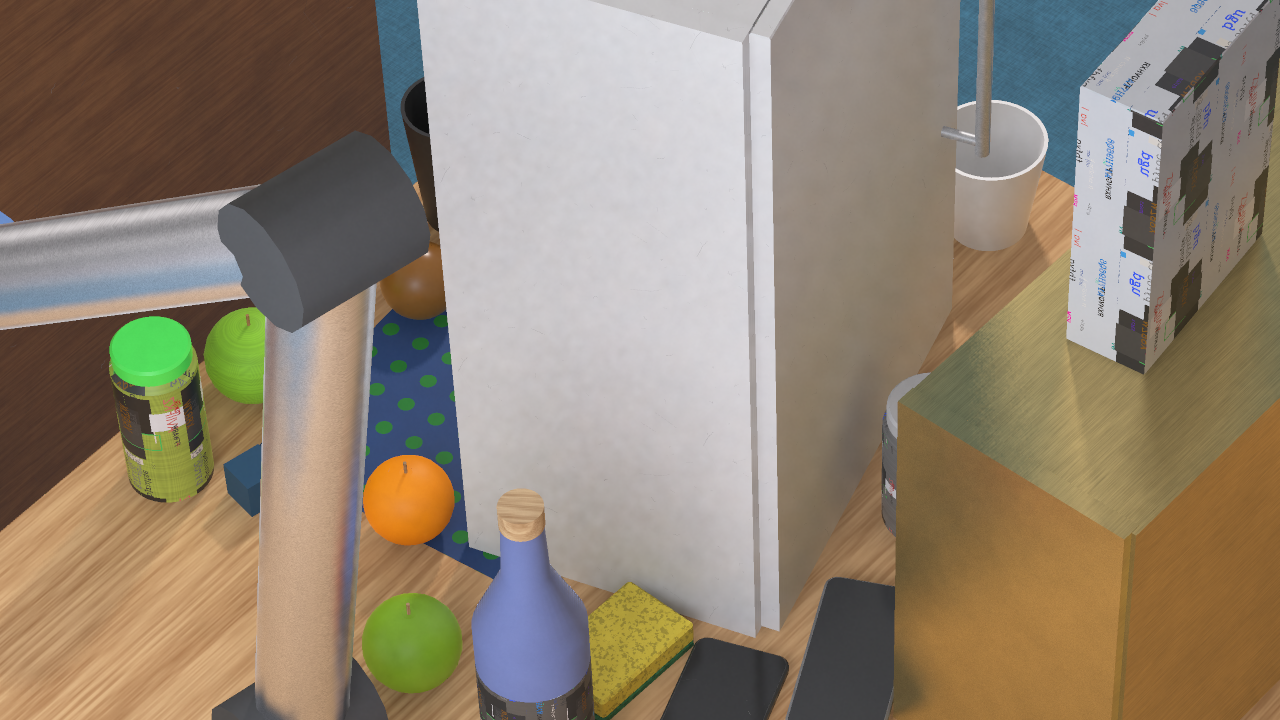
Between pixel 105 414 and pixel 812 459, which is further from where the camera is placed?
pixel 105 414

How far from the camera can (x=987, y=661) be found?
9.507 feet

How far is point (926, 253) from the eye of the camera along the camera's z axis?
3164 millimetres

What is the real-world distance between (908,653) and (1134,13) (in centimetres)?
185.9

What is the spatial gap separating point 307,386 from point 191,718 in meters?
0.60

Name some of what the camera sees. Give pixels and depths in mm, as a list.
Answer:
- jar (160, 409): 3101 mm
- ball (417, 287): 3254 mm

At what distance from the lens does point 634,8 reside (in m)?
2.68

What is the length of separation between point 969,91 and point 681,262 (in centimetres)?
183.8

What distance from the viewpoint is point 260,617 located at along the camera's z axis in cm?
274.6

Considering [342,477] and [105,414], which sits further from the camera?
[105,414]

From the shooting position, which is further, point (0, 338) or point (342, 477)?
point (0, 338)

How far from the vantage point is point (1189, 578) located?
2.81m

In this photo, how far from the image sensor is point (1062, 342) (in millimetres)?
2819

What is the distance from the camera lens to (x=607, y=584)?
3105 millimetres

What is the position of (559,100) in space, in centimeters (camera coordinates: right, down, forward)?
(-5.1, -16.3, 276.5)

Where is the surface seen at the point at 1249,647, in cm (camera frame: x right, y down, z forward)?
(41.1, 19.4, 295.9)

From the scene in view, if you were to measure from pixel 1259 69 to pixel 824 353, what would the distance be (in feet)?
1.30

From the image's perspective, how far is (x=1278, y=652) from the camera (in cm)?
300.8
